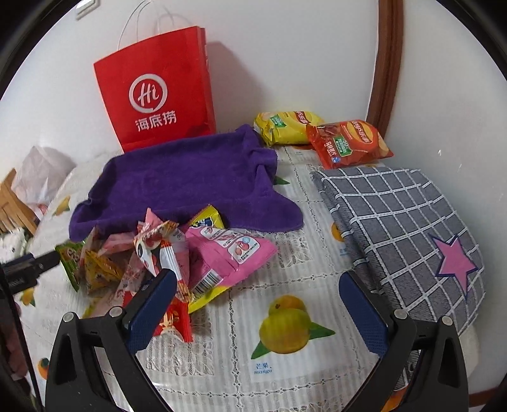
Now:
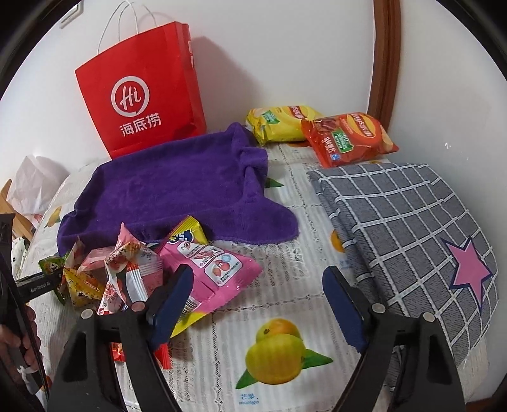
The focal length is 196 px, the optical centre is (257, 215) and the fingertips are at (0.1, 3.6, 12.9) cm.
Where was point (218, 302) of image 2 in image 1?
[238, 278]
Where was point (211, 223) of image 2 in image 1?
[227, 212]
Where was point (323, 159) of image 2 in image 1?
[324, 161]
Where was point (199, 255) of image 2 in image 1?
[222, 238]
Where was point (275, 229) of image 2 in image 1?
[283, 220]
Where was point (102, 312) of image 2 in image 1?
[122, 293]
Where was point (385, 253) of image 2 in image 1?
[378, 242]
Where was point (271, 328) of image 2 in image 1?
[282, 304]
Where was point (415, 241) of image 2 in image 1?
[404, 235]
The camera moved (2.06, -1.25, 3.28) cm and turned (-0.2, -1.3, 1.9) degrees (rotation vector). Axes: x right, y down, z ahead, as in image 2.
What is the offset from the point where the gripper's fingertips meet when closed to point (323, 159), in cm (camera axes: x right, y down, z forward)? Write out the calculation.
Match in image 1: (324, 161)
Lens distortion: small
With the camera's turn undone = (324, 161) rotated by (0.2, 1.3, -1.9) degrees = (327, 158)
Parallax in x = 327 - 323 = 4 px, too small to triangulate
Depth by eye: about 30.0 cm
Right of the camera: about 10.9 cm
Down from the camera: about -9.3 cm
From the fingertips = (right, down, depth) - fingertips = (10.9, -9.3, 30.0) - (0.1, 3.6, 12.9) = (10.8, -12.9, 17.1) cm
If I closed now, would that point be between the fingertips? no
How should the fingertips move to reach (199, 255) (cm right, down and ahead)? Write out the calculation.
Match in image 1: (222, 238)
Lens distortion: too large to triangulate
Depth by eye: about 16.6 cm
Right of the camera: about -5.1 cm
Down from the camera: about 3.5 cm
From the fingertips = (right, down, depth) - fingertips = (-5.1, 3.5, 16.6) - (0.1, 3.6, 12.9) = (-5.2, -0.1, 3.7) cm
If I closed now, would that point be between the fingertips? no
